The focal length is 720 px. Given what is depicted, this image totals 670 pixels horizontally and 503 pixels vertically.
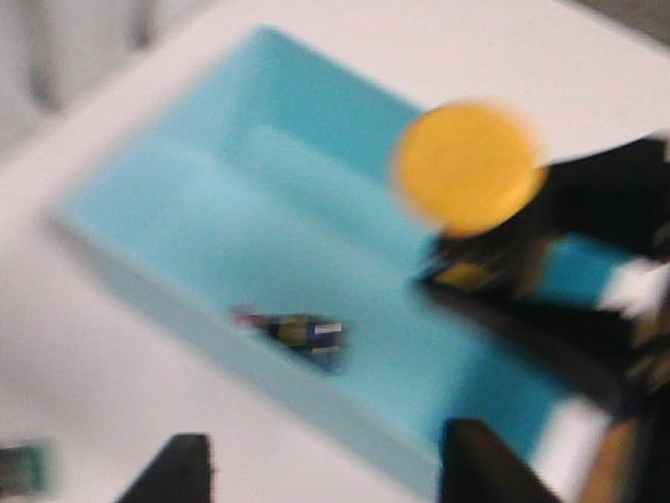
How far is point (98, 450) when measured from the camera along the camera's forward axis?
47.3 centimetres

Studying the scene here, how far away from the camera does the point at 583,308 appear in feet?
0.69

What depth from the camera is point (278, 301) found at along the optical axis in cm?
54.3

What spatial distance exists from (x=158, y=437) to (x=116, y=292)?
10.9cm

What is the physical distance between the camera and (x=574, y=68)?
2.375ft

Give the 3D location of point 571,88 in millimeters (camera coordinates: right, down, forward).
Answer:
(231, -159, 708)

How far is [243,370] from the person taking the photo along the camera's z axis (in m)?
0.50

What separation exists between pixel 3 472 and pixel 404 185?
353mm

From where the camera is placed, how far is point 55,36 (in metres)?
0.54

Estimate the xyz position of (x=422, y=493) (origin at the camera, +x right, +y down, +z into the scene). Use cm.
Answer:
(5.7, 15.8, 47.6)

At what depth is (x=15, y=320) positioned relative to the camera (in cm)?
50.9

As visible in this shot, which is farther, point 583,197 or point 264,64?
point 264,64

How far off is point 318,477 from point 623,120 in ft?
1.48

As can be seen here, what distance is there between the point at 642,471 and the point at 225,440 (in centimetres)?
33.7

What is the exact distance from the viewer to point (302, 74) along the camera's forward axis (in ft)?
1.90

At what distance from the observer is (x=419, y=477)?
45.2 cm

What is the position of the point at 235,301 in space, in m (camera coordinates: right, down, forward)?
(-0.073, 0.037, 0.538)

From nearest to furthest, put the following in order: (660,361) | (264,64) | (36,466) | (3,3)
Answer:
(660,361) < (36,466) < (3,3) < (264,64)

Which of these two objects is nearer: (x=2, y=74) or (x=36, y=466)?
(x=36, y=466)

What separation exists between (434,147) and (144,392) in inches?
14.34

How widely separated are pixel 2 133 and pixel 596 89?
0.54 metres

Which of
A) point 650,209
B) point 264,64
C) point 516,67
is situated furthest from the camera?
point 516,67

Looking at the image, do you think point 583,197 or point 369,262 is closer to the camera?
point 583,197
